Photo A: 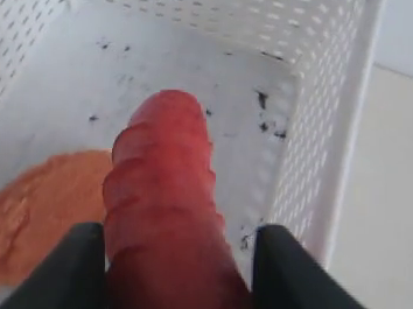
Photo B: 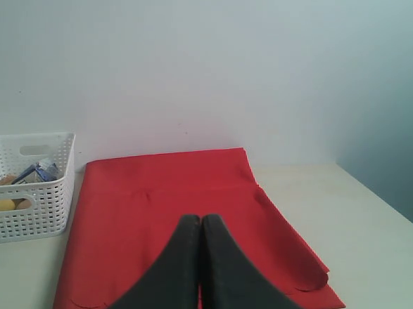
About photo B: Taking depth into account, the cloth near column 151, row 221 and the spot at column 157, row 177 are 5.4 inches apart.
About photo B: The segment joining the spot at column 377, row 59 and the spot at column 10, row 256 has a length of 28.0 inches.
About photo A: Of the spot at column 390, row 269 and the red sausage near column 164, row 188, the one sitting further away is the spot at column 390, row 269.
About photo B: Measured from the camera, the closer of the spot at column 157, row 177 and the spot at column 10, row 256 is the spot at column 10, row 256.
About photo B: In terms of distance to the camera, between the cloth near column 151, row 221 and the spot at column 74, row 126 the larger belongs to the spot at column 74, row 126.
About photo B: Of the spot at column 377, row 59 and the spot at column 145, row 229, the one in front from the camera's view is the spot at column 145, row 229.
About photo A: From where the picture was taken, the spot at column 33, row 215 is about 8.2 inches away.
